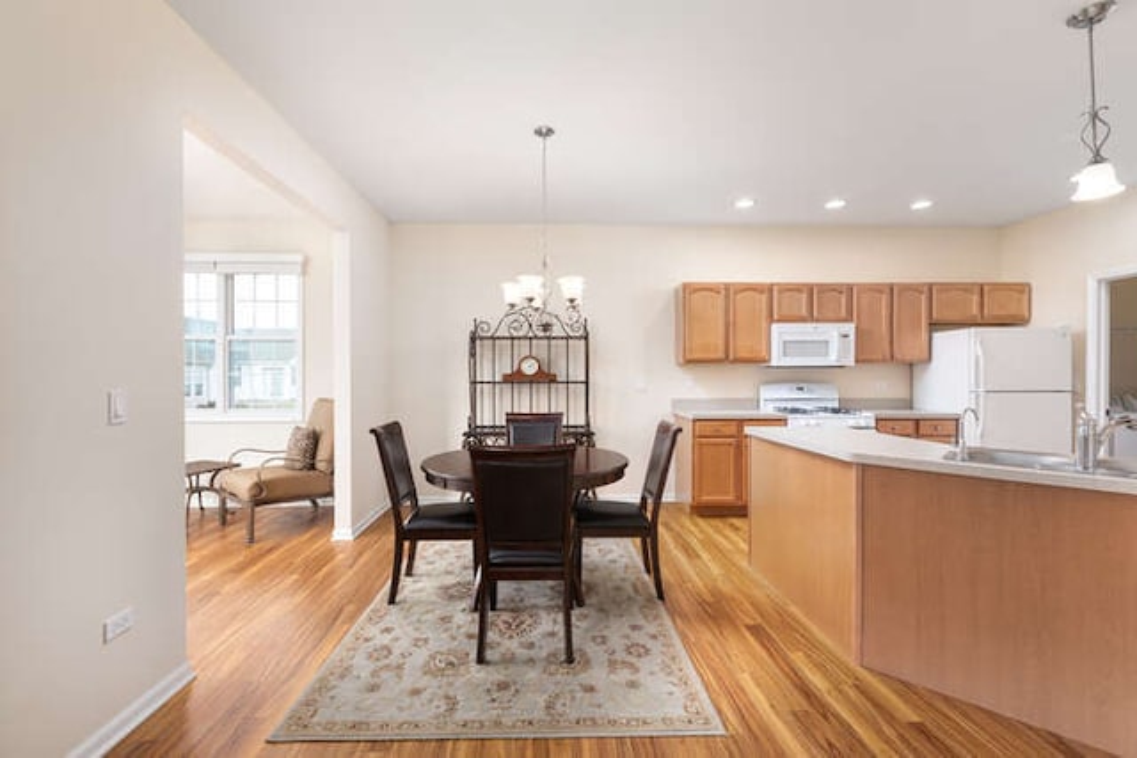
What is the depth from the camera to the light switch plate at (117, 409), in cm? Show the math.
Edge pixels: (116, 388), (117, 425)
Actual span parallel to the image plane ≈ 12.7 cm
Apparent span = √((117 − 116)² + (425 − 388)²) = 37 px
Focal length ≈ 530 px
Distance from the camera = focal length × actual span / apparent span = 530 × 12.7 / 37 = 181.9 cm
